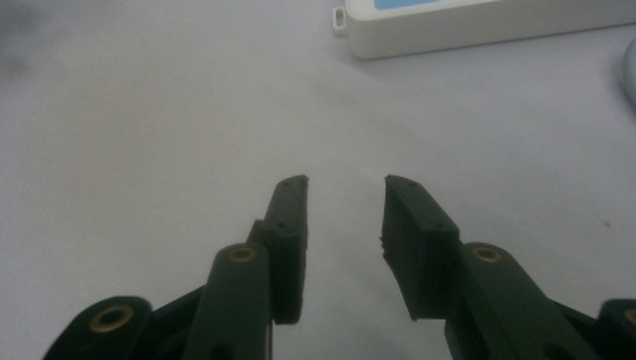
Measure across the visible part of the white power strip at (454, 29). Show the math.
Physical span ≈ 13.7 cm
Edge pixels: (333, 29), (587, 29)
Apparent span = 587 − 333 = 254 px
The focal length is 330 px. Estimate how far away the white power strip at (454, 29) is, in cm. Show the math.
Depth = focal length × physical span ÷ apparent span = 330 × 13.7 ÷ 254 = 17.8 cm
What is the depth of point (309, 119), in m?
0.179
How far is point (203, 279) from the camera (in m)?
0.150
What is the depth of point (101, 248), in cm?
16.5
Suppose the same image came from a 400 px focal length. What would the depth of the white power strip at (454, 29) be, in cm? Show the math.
Depth = focal length × physical span ÷ apparent span = 400 × 13.7 ÷ 254 = 21.6 cm
